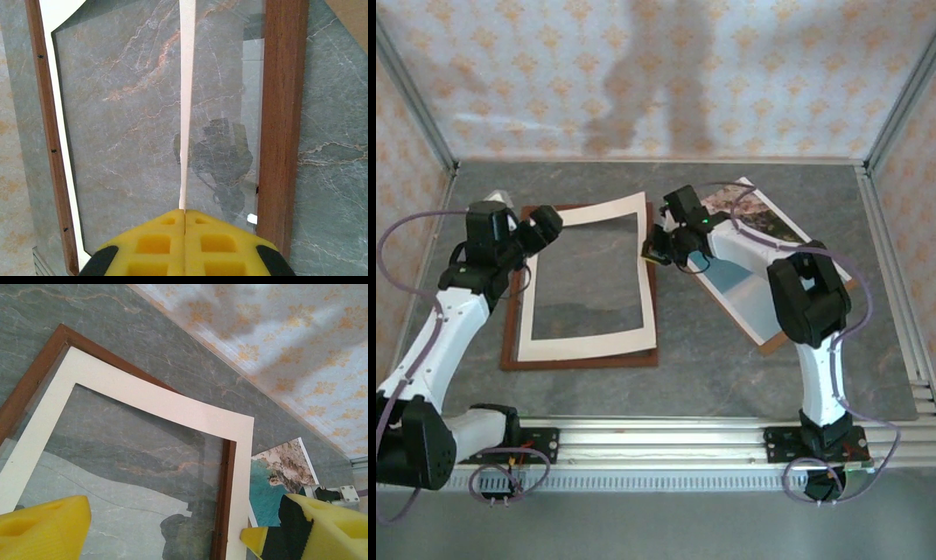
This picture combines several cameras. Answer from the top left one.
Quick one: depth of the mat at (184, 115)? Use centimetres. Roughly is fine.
Close to 16 cm.
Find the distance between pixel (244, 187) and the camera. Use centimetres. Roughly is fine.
Its depth is about 14 cm.
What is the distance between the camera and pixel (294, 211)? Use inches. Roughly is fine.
Its depth is about 5 in.
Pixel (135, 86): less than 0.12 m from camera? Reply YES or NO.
NO.
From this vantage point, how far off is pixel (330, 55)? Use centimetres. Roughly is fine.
The camera is 10 cm from pixel (330, 55).
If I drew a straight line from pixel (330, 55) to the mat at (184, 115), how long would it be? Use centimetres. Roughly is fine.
Estimated: 9 cm.
